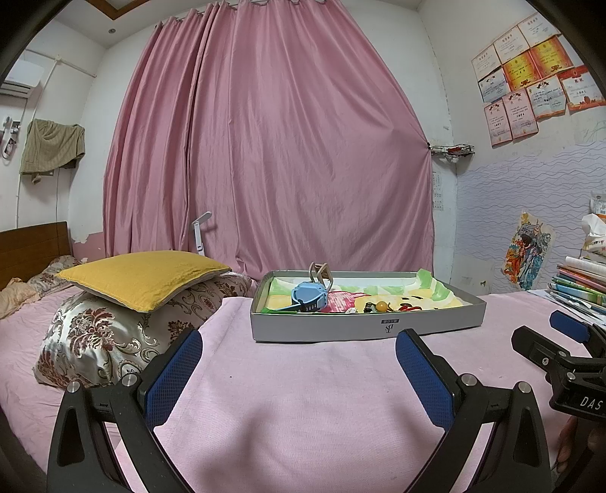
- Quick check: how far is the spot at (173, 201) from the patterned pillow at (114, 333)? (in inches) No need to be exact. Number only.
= 49
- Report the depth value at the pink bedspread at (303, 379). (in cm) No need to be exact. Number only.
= 20
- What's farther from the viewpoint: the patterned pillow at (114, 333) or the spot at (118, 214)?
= spot at (118, 214)
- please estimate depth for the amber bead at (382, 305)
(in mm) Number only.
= 319
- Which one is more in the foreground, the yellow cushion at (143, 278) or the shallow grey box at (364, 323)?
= shallow grey box
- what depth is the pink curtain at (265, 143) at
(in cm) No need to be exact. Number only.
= 132
